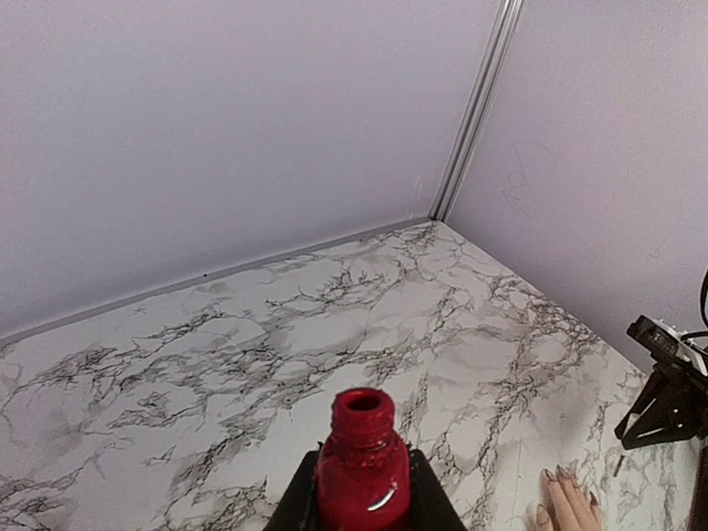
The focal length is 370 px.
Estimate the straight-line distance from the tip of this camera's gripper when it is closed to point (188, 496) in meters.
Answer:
0.264

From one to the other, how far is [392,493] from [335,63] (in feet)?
1.689

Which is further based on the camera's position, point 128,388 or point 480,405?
point 480,405

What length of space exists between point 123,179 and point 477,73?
66.3cm

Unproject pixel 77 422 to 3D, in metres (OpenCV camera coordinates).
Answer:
(-0.277, 0.146, 0.273)

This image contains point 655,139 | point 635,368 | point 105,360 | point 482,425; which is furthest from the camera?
point 635,368

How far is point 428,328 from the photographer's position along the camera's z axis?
1.682 ft

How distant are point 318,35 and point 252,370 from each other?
1.370ft

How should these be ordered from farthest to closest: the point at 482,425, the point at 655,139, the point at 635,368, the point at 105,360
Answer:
the point at 635,368
the point at 655,139
the point at 482,425
the point at 105,360

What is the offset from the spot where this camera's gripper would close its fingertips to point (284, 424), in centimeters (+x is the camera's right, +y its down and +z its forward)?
(-7.7, 9.7, 25.2)

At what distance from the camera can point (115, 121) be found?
316 mm

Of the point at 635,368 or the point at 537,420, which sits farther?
the point at 635,368

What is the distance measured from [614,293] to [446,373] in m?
0.420

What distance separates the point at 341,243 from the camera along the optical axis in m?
0.639

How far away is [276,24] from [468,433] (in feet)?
1.721

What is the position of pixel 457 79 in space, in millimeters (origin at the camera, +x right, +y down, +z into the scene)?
(185, -371, 636)

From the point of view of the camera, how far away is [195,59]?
33.7 centimetres

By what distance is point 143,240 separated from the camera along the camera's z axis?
0.419 meters

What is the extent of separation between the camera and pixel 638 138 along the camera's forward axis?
1.643ft

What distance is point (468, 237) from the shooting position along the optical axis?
829 millimetres

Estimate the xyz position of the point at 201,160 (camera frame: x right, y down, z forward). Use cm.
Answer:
(-19.6, -13.7, 41.8)

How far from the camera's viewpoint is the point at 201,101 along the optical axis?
0.373m

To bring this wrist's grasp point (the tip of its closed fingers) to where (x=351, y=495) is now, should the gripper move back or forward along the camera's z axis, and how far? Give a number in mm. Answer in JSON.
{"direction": "back", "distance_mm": 28}

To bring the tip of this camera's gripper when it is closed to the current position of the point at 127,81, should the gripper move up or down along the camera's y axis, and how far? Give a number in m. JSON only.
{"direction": "up", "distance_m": 0.251}

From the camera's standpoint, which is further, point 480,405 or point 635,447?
point 480,405

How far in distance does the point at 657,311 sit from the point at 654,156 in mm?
284

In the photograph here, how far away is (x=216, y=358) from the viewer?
38.7cm
